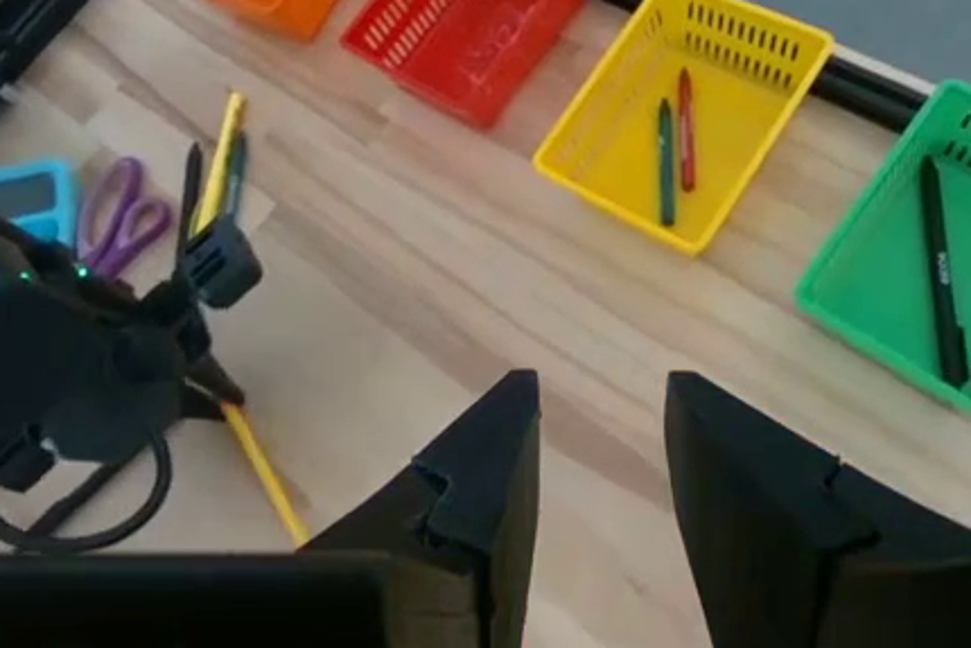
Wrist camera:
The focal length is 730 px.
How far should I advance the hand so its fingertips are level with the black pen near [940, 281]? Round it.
28 centimetres.

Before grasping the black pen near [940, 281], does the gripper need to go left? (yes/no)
No.

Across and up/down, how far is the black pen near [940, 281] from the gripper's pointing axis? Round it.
21 centimetres right / 9 centimetres down.

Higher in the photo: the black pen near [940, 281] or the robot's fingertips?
The black pen near [940, 281].

